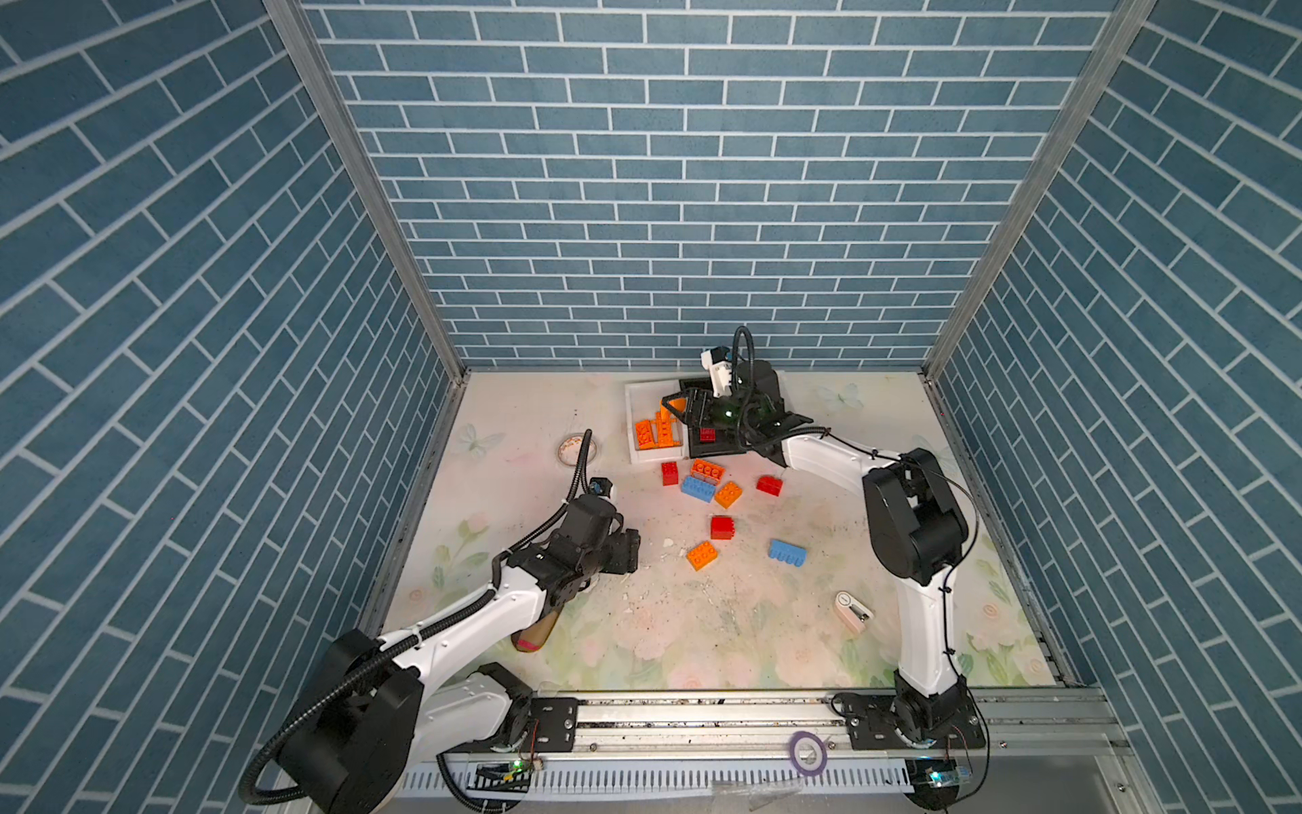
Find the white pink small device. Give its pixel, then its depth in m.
(852, 610), 0.848 m
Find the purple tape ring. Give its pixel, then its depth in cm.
(808, 754), 73.0 cm
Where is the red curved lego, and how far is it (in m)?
(764, 483), 1.005 m
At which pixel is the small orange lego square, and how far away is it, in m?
(729, 494), 0.993 m
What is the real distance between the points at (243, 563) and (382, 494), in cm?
30.9
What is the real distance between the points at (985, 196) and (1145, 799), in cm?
98.9
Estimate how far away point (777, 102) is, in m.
0.810
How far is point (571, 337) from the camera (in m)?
1.199
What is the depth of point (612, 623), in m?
0.853
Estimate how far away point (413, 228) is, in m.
0.983
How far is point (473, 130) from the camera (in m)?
0.846
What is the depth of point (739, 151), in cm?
86.6
